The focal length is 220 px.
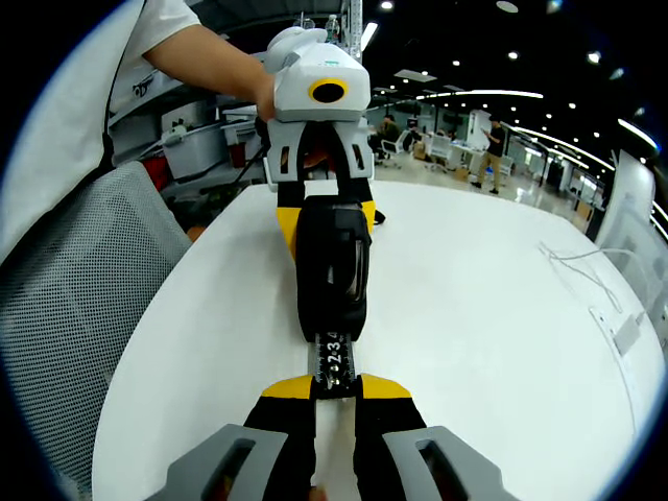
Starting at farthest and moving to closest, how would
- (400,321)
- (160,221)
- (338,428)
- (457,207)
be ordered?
(457,207)
(160,221)
(400,321)
(338,428)

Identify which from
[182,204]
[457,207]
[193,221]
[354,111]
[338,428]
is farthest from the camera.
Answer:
[182,204]

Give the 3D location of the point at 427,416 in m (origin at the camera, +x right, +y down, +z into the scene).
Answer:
(0.056, 0.093, 0.103)

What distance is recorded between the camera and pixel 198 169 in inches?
39.68

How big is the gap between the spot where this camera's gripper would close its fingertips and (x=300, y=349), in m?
0.034

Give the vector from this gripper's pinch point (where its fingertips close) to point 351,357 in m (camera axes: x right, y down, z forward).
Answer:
(0.005, -0.006, 0.001)

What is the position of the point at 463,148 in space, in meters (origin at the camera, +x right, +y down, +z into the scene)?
(2.358, -2.144, 3.166)

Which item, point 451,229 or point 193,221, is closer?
point 451,229

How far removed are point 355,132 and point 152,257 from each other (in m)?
0.276

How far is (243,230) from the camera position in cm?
29.2

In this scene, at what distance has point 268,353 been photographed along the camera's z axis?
14.0 cm

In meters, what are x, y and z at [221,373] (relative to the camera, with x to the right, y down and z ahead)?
(-0.077, 0.073, 0.123)

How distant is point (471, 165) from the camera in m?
3.189

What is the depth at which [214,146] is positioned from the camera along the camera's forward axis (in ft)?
3.459

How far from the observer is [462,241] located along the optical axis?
0.848 ft

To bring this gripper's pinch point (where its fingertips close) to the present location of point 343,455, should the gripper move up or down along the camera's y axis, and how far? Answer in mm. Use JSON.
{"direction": "down", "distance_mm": 42}

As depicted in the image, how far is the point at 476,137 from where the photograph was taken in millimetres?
3890

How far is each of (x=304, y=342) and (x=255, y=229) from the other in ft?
0.662

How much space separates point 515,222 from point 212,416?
1.718 feet

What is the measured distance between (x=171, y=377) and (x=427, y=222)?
1.120ft

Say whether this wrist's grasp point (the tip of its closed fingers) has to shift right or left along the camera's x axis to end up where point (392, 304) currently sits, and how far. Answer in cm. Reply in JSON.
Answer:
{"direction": "right", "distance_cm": 4.3}

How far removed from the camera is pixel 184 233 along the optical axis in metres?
0.276

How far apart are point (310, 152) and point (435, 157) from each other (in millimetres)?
4427

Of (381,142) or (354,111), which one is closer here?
(354,111)

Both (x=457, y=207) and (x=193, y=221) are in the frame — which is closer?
(x=457, y=207)

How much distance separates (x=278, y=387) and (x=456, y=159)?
4.467 m

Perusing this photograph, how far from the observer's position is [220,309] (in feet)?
0.556
